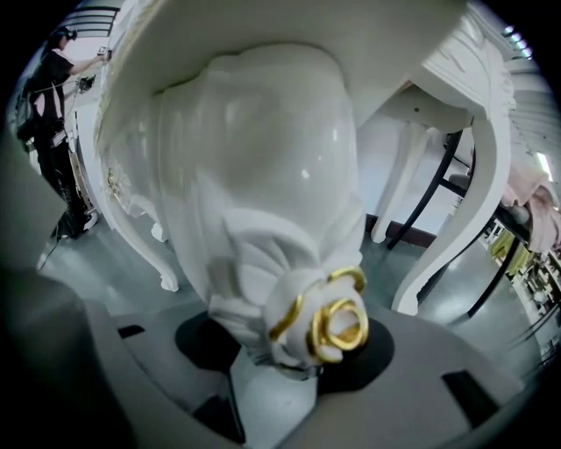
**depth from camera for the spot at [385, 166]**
roughly 18.7 in

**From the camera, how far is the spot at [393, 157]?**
roughly 17.5 in

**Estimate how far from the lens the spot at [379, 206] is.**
roughly 22.8 in

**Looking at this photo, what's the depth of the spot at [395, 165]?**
roughly 17.5 in

